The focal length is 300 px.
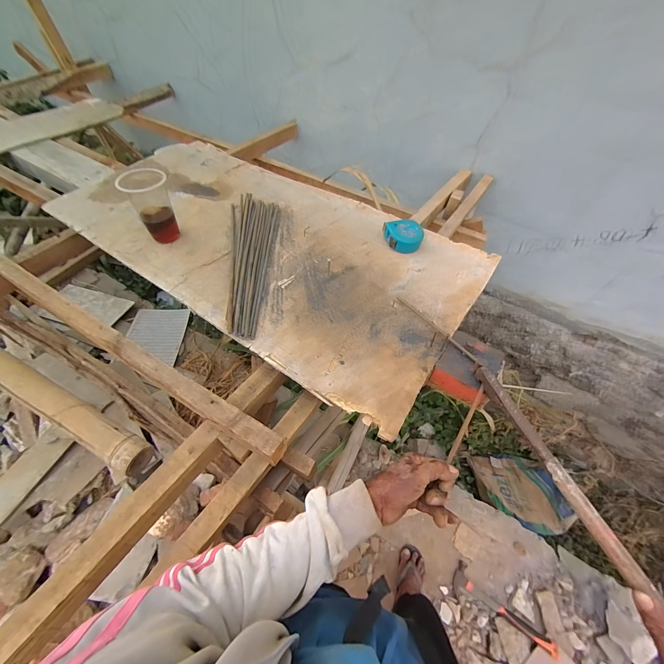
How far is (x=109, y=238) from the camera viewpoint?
702mm

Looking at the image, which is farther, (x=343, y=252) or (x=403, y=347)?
(x=343, y=252)

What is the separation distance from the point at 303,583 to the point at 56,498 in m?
1.138

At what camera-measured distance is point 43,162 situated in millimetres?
1081

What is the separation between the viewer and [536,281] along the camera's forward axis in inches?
50.78

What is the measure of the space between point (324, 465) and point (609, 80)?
147.9cm

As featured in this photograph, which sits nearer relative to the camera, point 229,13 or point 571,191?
point 571,191

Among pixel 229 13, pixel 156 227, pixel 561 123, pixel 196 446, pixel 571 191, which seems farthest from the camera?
pixel 229 13

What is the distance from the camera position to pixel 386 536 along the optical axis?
3.849 feet

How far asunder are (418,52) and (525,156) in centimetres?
48.5

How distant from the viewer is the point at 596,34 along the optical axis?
0.759 meters

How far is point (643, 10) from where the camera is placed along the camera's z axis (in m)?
0.696

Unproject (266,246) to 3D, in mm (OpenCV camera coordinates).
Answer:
(-150, -195, 690)

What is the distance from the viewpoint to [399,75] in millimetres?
1048

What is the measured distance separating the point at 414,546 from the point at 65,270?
7.925 ft

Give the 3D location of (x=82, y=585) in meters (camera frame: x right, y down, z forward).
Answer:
(-0.311, 0.316, 0.378)

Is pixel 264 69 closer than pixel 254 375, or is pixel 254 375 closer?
pixel 254 375

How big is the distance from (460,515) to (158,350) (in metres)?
1.618

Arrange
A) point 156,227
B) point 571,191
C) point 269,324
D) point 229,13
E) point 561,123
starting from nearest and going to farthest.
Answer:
point 269,324
point 156,227
point 561,123
point 571,191
point 229,13

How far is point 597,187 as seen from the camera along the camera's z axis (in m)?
0.957

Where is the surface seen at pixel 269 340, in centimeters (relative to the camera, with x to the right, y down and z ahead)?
(-11.3, 1.5, 54.3)

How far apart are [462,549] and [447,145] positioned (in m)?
1.536

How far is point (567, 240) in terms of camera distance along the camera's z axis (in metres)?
1.115
